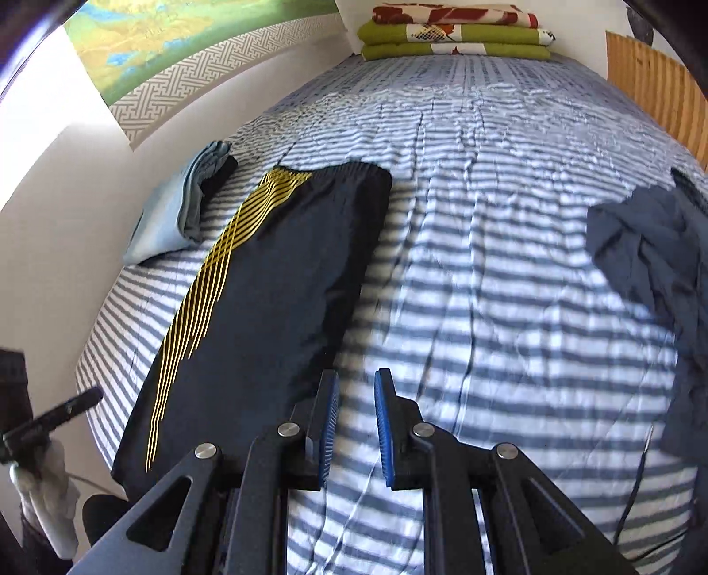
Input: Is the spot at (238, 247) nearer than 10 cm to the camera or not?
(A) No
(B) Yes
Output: (A) No
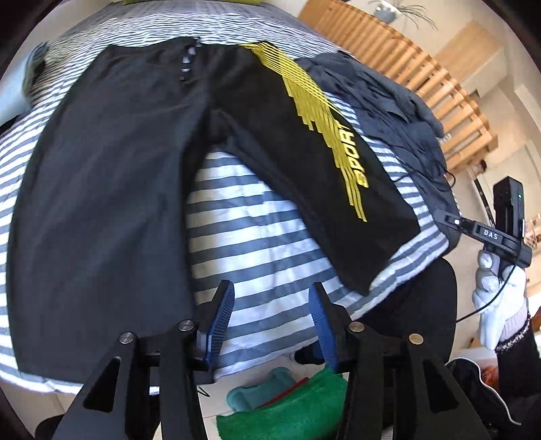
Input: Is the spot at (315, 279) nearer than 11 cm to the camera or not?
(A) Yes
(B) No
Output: (B) No
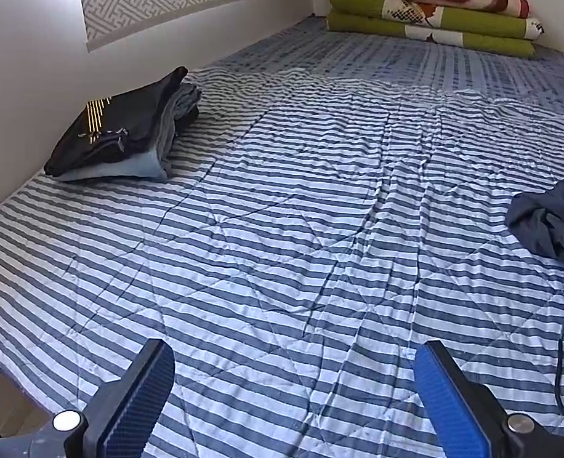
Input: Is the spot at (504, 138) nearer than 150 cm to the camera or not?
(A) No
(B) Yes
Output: (B) Yes
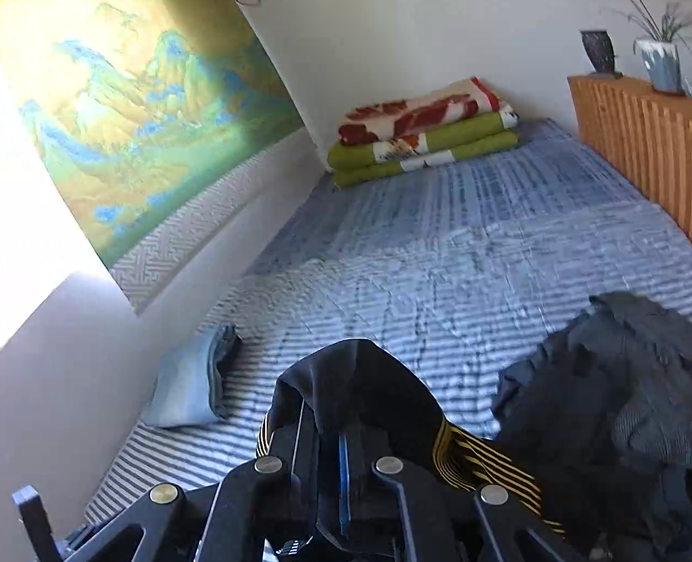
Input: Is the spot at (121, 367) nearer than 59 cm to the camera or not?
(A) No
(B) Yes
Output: (A) No
